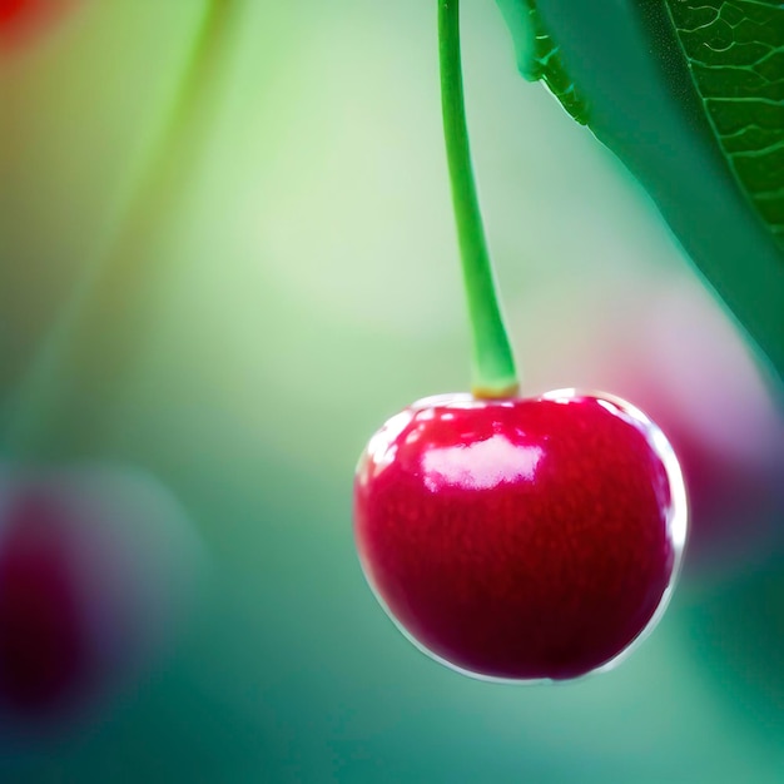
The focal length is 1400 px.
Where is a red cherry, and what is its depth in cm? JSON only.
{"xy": [520, 530], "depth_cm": 9.6}
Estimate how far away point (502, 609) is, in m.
0.098
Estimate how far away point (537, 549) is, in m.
0.096
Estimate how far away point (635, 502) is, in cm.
9.8
